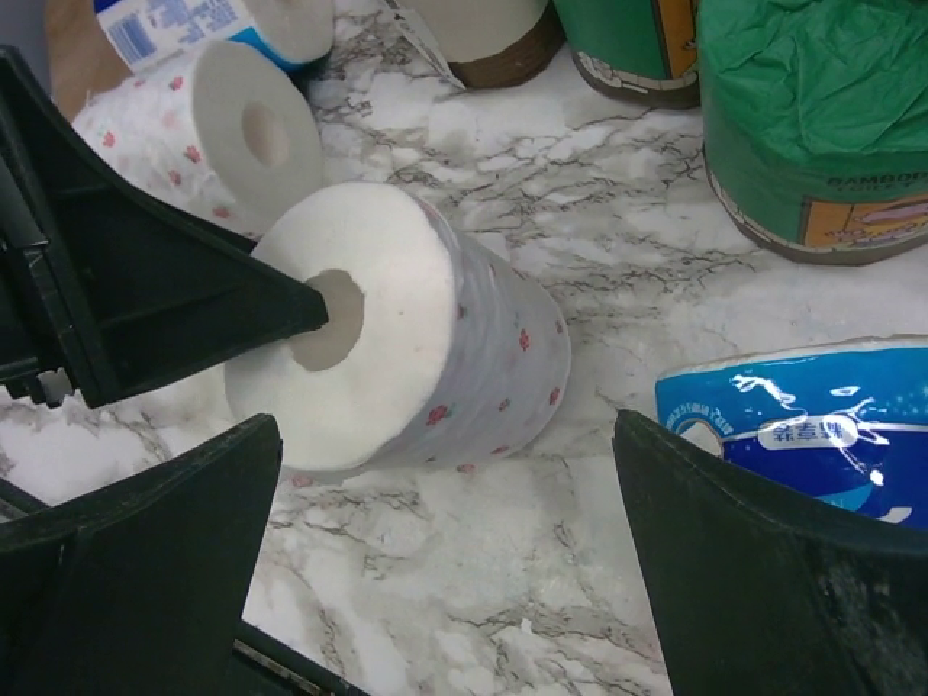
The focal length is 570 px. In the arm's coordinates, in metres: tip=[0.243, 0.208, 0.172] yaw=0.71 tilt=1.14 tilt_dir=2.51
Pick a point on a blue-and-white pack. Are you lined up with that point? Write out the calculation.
Blue-and-white pack: at (827, 421)
Spot straight below the gripper: (596, 448)
Offset right in the picture ≈ 0.091 m
Offset up in the picture ≈ 0.001 m
Picture right, in the arm's axes = (cos(yaw), sin(yaw)) = (cos(0.71), sin(0.71)) = (0.758, 0.652)
Picture up, in the arm's axes = (-sin(yaw), cos(yaw)) = (-0.652, 0.758)
Move = offset right × picture right + offset up × picture up = 0.091 × (0.758, 0.652) + 0.001 × (-0.652, 0.758) = (0.068, 0.060) m
New position = tip + move = (0.243, 0.208) + (0.068, 0.060) = (0.311, 0.268) m
Distance to move = √(0.068² + 0.060²) = 0.091 m
Lined up (within 0.02 m)? 0.091 ≥ 0.02, so no
